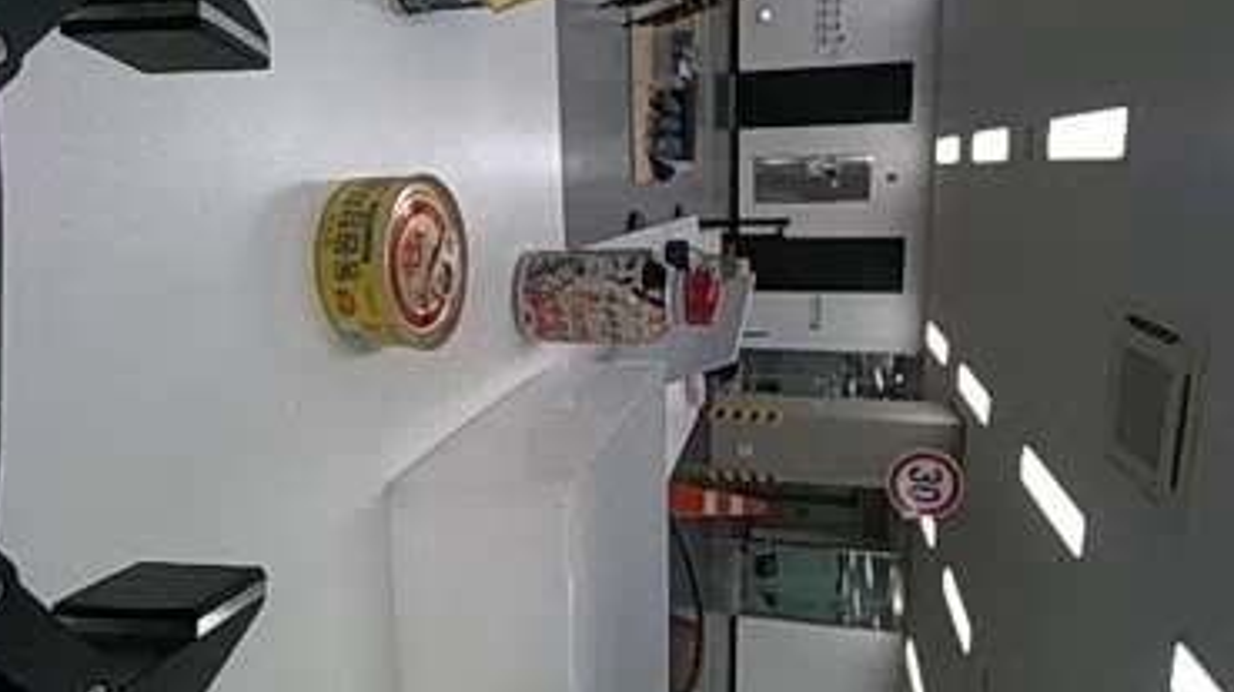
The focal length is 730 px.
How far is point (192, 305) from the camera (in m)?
0.230
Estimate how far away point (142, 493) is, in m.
0.214
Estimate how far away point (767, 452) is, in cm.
852.6
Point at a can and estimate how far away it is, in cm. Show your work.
Pixel: (392, 252)
Edges: (391, 178), (391, 342)
Size in the image = 342 - 178 = 164 px
Actual size ≈ 6.7 cm
Depth = focal length · actual size / size in the image = 730 · 6.7 / 164 = 29.8 cm
